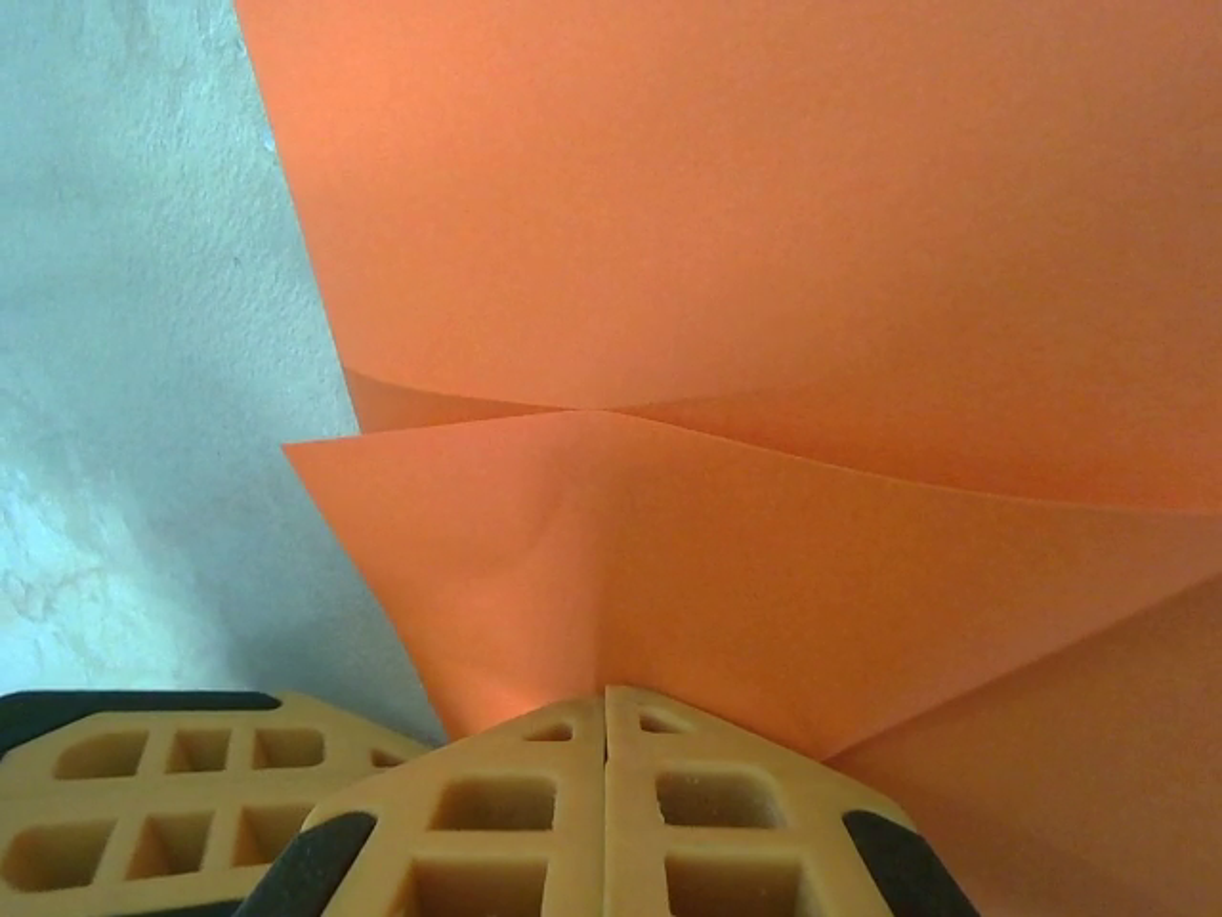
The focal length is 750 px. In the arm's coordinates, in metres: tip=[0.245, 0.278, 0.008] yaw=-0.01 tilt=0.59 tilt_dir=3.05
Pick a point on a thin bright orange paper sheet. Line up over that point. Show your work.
Thin bright orange paper sheet: pixel (778, 335)
Spot straight below the gripper: (612, 725)
Error right in the image: about 0.017 m
Error up in the image: about 0.053 m
Image right, in the arm's axes = (cos(yaw), sin(yaw)) = (cos(-0.01), sin(-0.01)) = (1.000, -0.010)
Image up, in the arm's axes = (-sin(yaw), cos(yaw)) = (0.010, 1.000)
Move = error right * image right + error up * image up = 0.017 * (1.000, -0.010) + 0.053 * (0.010, 1.000) = (0.018, 0.053) m
New position = tip + move = (0.245, 0.278) + (0.018, 0.053) = (0.263, 0.331) m
Length of the move = sqrt(0.018^2 + 0.053^2) = 0.056 m
Lined up already (within 0.02 m)? 0.056 >= 0.02, so no
